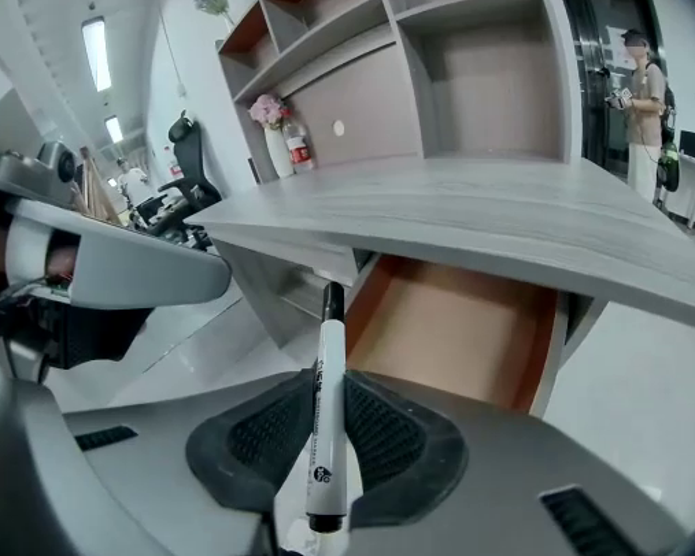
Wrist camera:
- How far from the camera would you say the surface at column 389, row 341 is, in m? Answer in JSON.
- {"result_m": 0.226}
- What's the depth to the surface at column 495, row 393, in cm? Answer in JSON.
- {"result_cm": 15.2}
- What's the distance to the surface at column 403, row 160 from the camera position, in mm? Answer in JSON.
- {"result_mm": 384}
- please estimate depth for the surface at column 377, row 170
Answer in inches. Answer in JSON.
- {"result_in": 13.4}
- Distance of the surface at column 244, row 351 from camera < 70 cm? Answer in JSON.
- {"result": false}
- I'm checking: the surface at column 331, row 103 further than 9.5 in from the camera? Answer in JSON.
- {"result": true}
